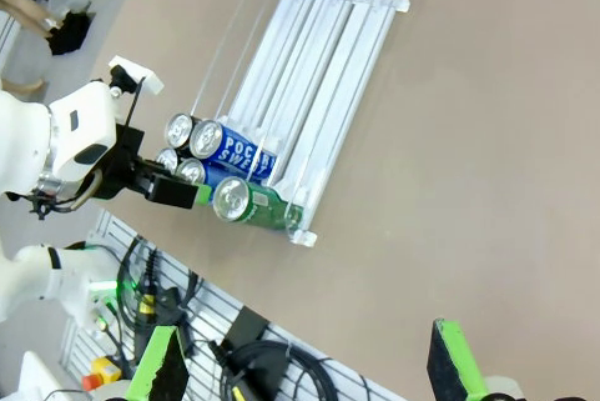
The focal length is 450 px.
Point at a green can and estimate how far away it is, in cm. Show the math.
Pixel: (238, 200)
Edges: (254, 224), (261, 186)
Size in pixels = sqrt((261 - 254)**2 + (224 - 186)**2) = 39 px
True size ~ 4.7 cm
Depth = focal length * true size / size in pixels = 450 * 4.7 / 39 = 54.2 cm
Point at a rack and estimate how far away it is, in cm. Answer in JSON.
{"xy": [292, 98], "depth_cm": 67.3}
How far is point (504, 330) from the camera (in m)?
0.48
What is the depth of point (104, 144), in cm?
36.5
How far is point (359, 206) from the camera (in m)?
0.60
